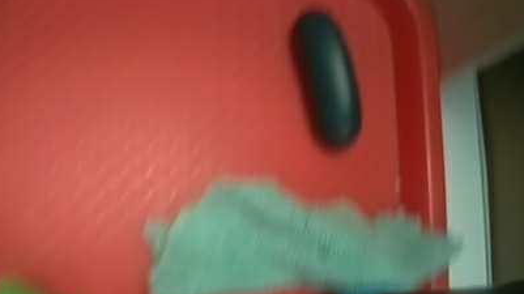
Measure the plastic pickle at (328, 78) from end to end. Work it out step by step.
Real span ~ 7.2 cm
Edge pixels: (309, 11), (347, 143)
Span in pixels = sqrt((347 - 309)**2 + (143 - 11)**2) = 137 px
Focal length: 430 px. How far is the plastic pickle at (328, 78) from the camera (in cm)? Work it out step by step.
Depth = focal length * real span / span in pixels = 430 * 7.2 / 137 = 22.6 cm
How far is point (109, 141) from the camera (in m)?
0.22
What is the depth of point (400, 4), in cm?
24.0
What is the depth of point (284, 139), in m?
0.23
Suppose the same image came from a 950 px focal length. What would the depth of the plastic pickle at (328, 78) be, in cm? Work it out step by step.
Depth = focal length * real span / span in pixels = 950 * 7.2 / 137 = 49.9 cm
